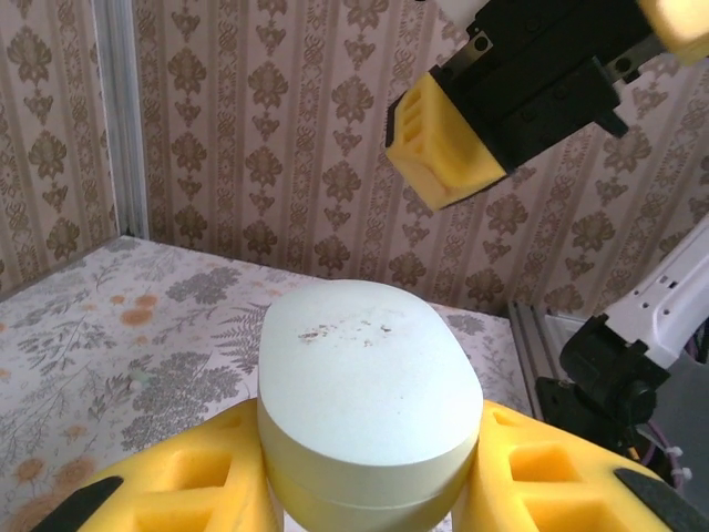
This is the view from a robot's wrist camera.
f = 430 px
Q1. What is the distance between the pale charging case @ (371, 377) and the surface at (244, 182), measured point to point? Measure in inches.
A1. ~29.7 inches

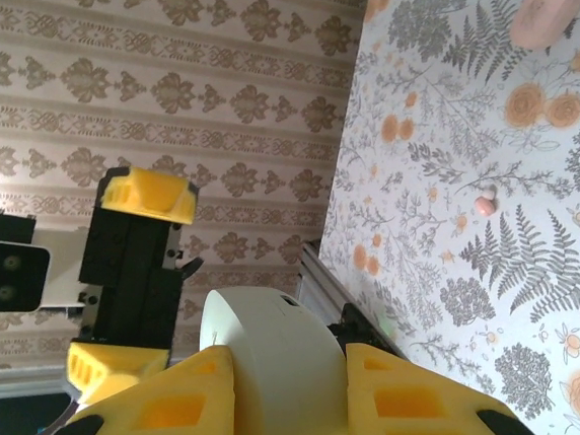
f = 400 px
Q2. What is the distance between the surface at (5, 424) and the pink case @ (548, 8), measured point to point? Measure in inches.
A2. ~41.5 inches

